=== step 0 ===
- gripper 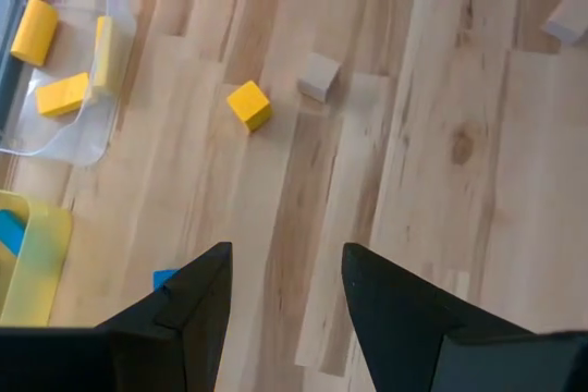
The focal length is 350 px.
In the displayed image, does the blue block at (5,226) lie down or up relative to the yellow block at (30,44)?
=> Down
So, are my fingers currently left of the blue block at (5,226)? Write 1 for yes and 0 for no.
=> 0
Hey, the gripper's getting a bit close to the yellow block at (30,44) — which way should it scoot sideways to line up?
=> Left
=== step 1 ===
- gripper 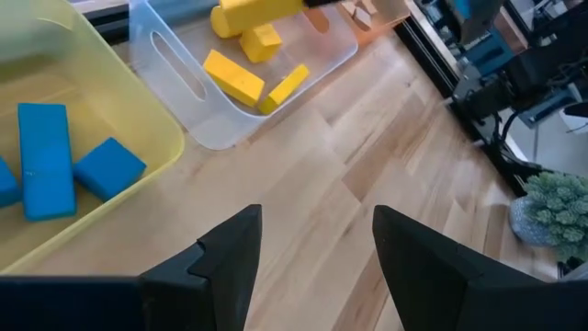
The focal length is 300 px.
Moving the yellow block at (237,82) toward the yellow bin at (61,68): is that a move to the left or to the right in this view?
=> Left
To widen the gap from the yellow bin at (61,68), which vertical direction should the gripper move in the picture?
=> Down
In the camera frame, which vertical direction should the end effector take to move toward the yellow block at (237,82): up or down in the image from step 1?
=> Up
